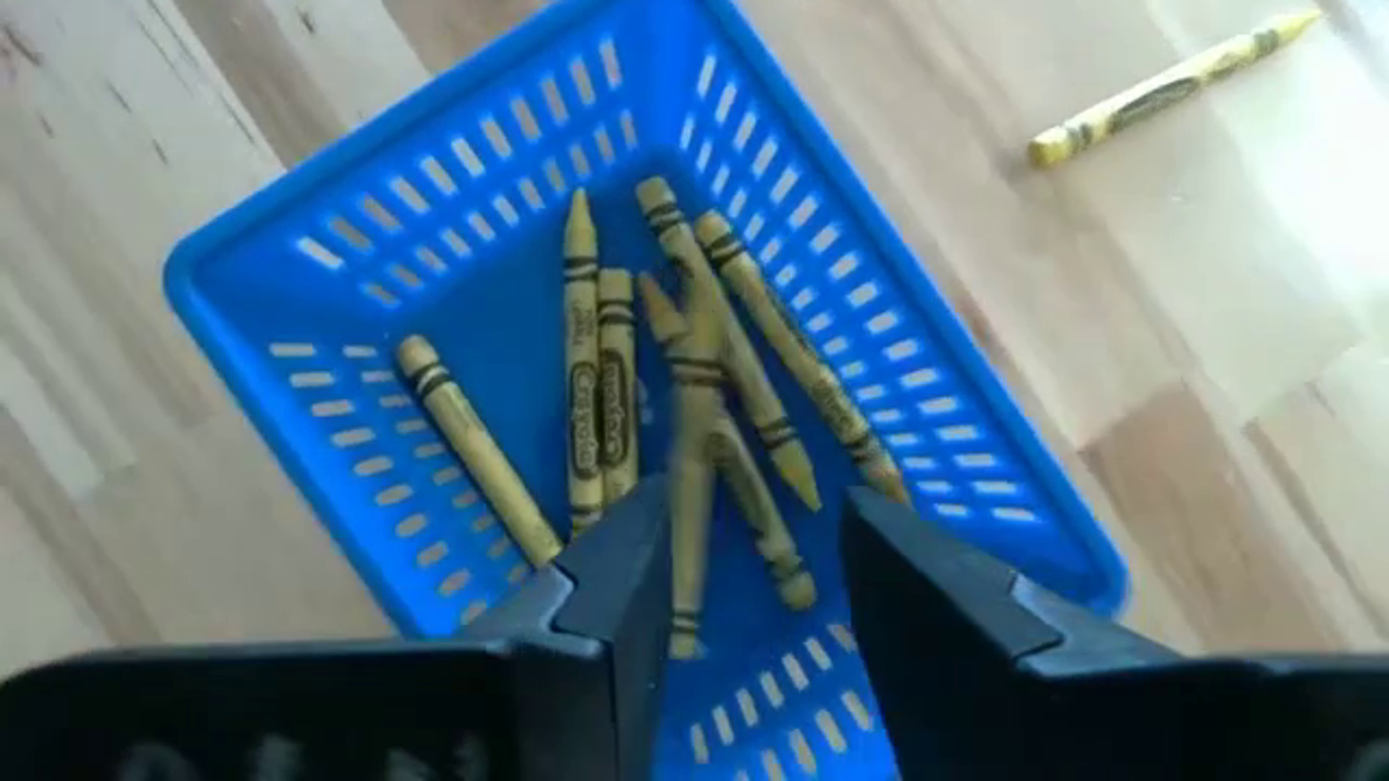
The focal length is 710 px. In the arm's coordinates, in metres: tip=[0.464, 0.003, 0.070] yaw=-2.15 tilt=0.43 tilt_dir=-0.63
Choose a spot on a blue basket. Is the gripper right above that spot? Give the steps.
Blue basket: at (328, 304)
Where the gripper would land: (741, 483)
Gap right in the picture ≈ -0.091 m
Gap up in the picture ≈ 0.040 m
Picture right, in the arm's axes = (cos(yaw), sin(yaw)) = (cos(-2.15), sin(-2.15)) = (-0.547, -0.837)
Picture up, in the arm's axes = (-sin(yaw), cos(yaw)) = (0.837, -0.547)
Move = gap right * picture right + gap up * picture up = -0.091 * (-0.547, -0.837) + 0.040 * (0.837, -0.547) = (0.083, 0.054) m
New position = tip + move = (0.464, 0.003) + (0.083, 0.054) = (0.547, 0.057) m
Length of the move = sqrt(0.083^2 + 0.054^2) = 0.099 m
Lined up (within 0.02 m)? 0.099 >= 0.02, so no
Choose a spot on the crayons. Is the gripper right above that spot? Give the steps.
Crayons: at (584, 356)
Where the gripper would land: (741, 483)
Gap right in the picture ≈ -0.040 m
Gap up in the picture ≈ 0.031 m
Picture right, in the arm's axes = (cos(yaw), sin(yaw)) = (cos(-2.15), sin(-2.15)) = (-0.547, -0.837)
Picture up, in the arm's axes = (-sin(yaw), cos(yaw)) = (0.837, -0.547)
Move = gap right * picture right + gap up * picture up = -0.040 * (-0.547, -0.837) + 0.031 * (0.837, -0.547) = (0.048, 0.017) m
New position = tip + move = (0.464, 0.003) + (0.048, 0.017) = (0.512, 0.020) m
Length of the move = sqrt(0.048^2 + 0.017^2) = 0.051 m
Lined up (within 0.02 m)? 0.051 >= 0.02, so no
